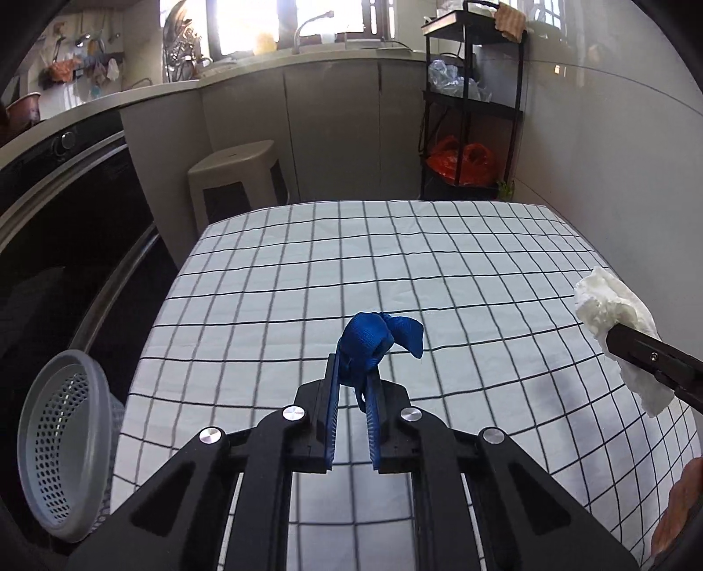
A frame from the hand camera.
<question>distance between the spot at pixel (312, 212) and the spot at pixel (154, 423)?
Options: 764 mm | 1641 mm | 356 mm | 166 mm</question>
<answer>356 mm</answer>
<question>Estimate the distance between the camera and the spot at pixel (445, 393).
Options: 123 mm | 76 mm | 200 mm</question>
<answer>200 mm</answer>
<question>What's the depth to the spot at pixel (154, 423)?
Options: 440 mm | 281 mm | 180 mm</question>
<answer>180 mm</answer>
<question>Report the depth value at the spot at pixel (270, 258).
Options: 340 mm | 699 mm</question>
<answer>340 mm</answer>
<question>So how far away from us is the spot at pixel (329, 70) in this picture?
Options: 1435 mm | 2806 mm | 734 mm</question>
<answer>734 mm</answer>
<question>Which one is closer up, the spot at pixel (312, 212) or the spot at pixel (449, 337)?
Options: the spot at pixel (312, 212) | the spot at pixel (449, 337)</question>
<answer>the spot at pixel (449, 337)</answer>
